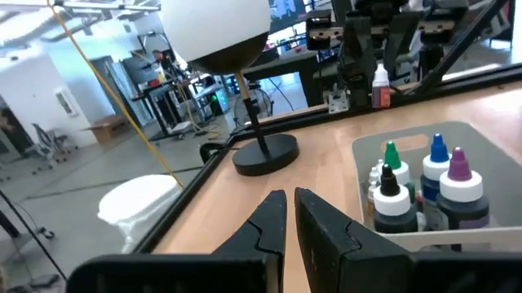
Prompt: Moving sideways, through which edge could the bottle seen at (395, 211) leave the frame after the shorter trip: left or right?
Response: right

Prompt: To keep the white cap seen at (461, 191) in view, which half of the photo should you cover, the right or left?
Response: left

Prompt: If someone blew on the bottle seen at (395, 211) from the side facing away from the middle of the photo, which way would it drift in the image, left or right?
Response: left

